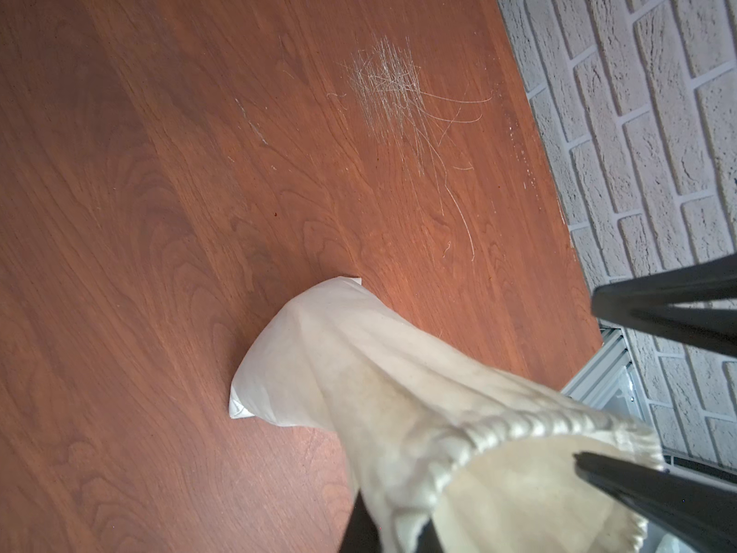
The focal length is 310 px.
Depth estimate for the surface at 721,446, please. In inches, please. 21.0 inches.
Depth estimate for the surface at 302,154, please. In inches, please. 15.1 inches.
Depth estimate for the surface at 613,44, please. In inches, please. 18.6 inches.
